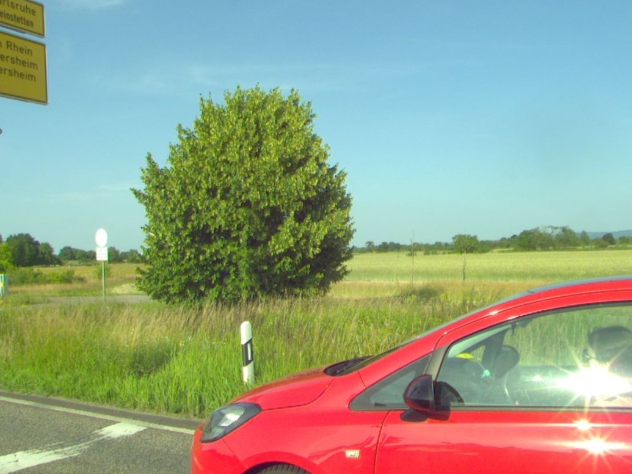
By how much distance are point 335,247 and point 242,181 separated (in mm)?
3662

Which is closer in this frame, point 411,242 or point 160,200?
point 160,200

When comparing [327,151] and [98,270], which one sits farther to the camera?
[98,270]

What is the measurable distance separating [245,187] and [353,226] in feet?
13.2

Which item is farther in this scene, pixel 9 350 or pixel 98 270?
pixel 98 270

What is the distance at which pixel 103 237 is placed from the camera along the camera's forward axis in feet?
67.2

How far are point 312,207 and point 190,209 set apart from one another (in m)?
3.90

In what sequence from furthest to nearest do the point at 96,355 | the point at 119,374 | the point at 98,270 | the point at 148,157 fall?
the point at 98,270 > the point at 148,157 > the point at 96,355 > the point at 119,374

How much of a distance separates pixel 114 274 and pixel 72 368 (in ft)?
234

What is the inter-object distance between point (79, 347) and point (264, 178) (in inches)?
357

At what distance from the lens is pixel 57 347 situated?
864 cm

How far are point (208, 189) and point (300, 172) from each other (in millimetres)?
2825

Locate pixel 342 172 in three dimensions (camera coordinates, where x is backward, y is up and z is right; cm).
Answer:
(-1937, 197, 81)

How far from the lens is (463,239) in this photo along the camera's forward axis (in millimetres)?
40991

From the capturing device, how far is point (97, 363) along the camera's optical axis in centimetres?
838

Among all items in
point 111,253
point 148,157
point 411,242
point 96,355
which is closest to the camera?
point 96,355

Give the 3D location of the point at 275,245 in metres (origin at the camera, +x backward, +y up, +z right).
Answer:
(-17.07, -0.25, -1.19)

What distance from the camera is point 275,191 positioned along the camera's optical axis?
17.4 m

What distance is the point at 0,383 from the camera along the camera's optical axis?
7.85m

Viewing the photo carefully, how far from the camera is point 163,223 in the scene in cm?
1729

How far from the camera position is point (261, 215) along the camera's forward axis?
17467 mm

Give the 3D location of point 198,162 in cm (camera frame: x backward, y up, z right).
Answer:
(-1764, 211, -350)

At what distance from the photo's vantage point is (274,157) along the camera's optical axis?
57.2 feet
